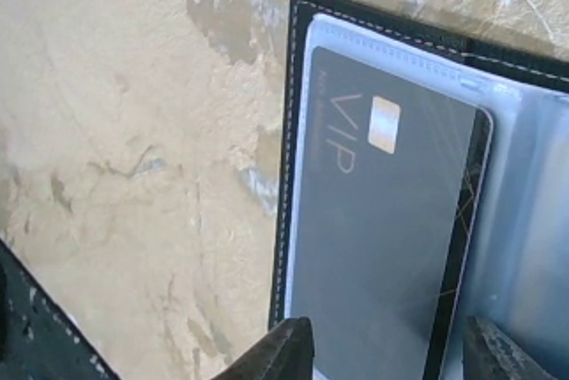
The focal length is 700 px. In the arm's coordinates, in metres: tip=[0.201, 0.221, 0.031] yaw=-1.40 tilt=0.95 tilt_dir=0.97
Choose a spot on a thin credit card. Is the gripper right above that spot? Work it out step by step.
Thin credit card: pixel (394, 151)
Where the gripper would land: (420, 319)
Error right in the picture ≈ -0.007 m
Error up in the picture ≈ 0.037 m
Picture right, in the arm's axes = (cos(yaw), sin(yaw)) = (cos(-1.40), sin(-1.40)) = (0.170, -0.985)
Picture up, in the arm's axes = (-sin(yaw), cos(yaw)) = (0.985, 0.170)
Move = error right × picture right + error up × picture up = -0.007 × (0.170, -0.985) + 0.037 × (0.985, 0.170) = (0.035, 0.013) m
New position = tip + move = (0.201, 0.221) + (0.035, 0.013) = (0.236, 0.234) m
Distance to move = √(0.035² + 0.013²) = 0.037 m
Lined up (within 0.02 m)? 0.037 ≥ 0.02, so no
